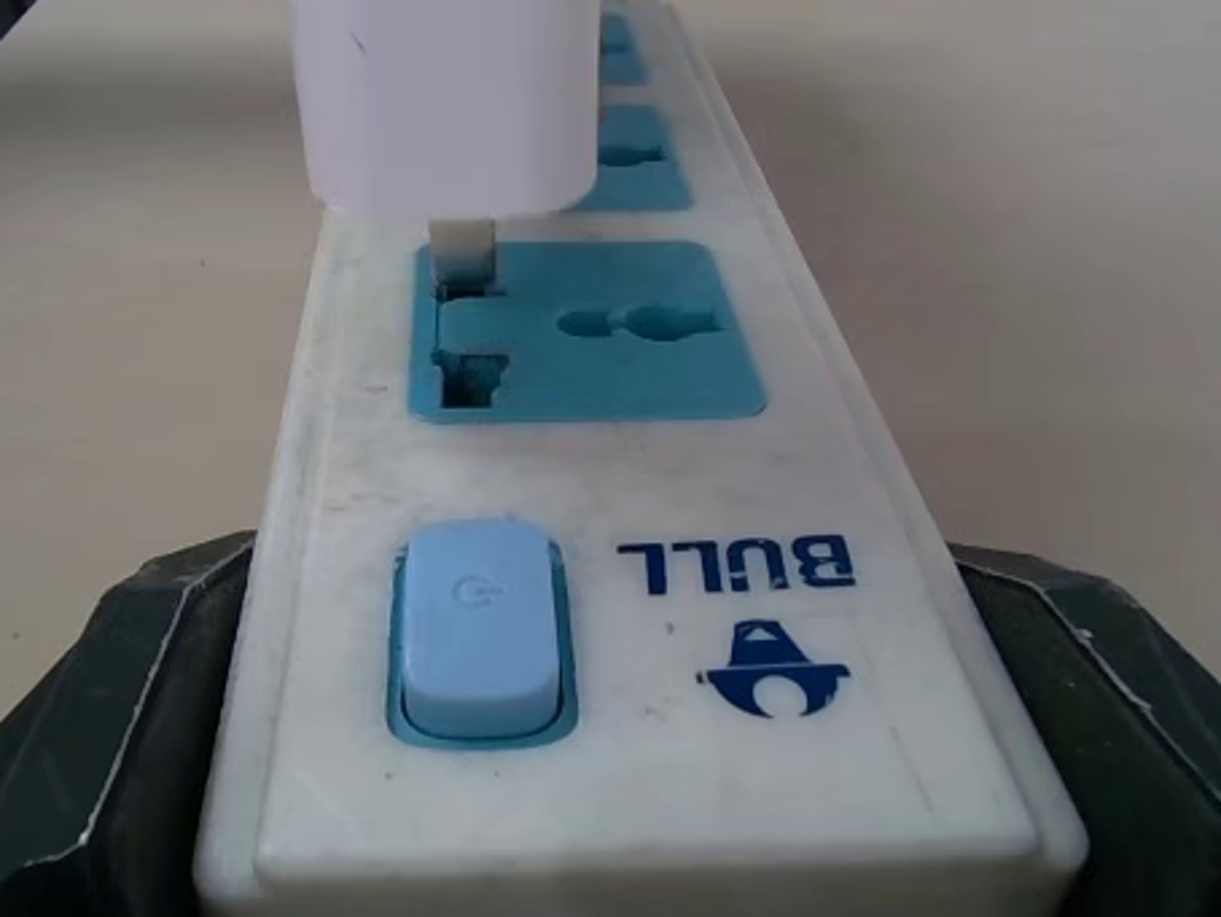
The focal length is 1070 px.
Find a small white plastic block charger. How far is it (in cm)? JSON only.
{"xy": [437, 25], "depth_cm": 7.2}
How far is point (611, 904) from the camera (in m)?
0.06
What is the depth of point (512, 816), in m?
0.06
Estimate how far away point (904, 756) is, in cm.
6.6
